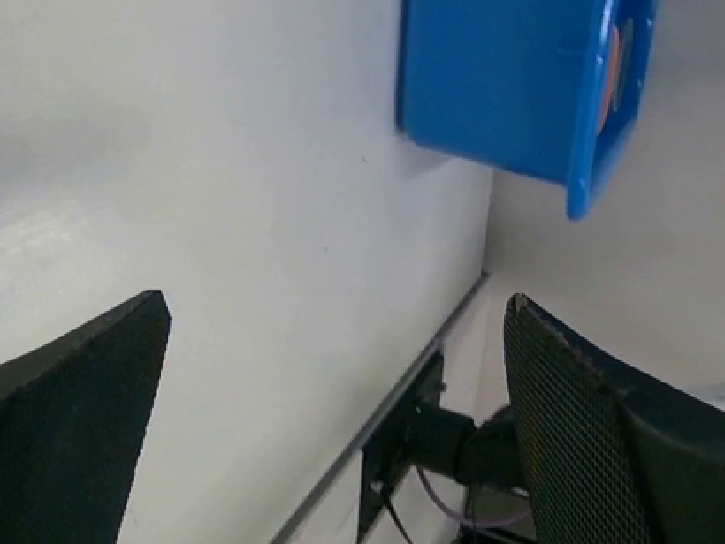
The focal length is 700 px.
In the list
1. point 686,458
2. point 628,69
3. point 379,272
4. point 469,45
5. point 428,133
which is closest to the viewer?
point 686,458

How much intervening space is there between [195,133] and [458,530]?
0.95 m

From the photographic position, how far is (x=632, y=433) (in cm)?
7.9

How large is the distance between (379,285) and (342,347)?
0.07 m

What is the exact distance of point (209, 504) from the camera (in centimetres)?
40.0

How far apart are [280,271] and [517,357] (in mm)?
289

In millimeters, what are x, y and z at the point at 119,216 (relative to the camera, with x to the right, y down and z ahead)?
(-98, -23, 279)

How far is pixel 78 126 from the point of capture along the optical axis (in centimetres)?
24.9

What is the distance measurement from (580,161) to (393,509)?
43.6cm

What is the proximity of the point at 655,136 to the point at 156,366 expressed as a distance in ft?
2.42

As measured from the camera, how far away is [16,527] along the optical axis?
3.43 inches

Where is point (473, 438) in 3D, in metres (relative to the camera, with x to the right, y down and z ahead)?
(0.102, 0.154, 0.655)

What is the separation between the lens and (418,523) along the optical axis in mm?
853

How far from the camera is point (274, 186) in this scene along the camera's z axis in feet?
1.25

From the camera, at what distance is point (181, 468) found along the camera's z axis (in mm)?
364

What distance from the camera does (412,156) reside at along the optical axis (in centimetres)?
57.2

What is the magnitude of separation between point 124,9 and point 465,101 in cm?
27.4

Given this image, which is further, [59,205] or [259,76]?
[259,76]

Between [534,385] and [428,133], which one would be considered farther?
[428,133]

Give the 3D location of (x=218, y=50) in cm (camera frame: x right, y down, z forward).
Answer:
(-6.6, -10.1, 31.1)

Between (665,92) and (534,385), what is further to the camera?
(665,92)

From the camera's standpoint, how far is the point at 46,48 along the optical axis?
0.23m

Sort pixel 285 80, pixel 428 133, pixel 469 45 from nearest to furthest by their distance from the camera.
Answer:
pixel 285 80 → pixel 469 45 → pixel 428 133
